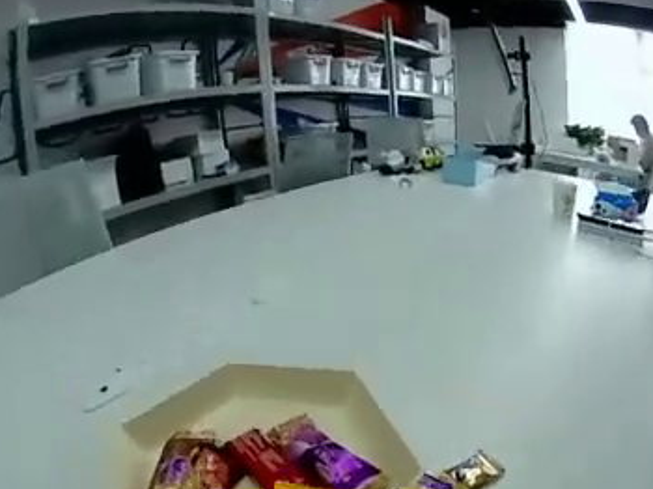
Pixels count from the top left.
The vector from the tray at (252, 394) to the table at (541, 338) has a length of 30.8 centimetres.
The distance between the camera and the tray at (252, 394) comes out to 31.3 centimetres.
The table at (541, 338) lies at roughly 37.6 centimetres from the camera.
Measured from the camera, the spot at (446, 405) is 29.7 centimetres away.
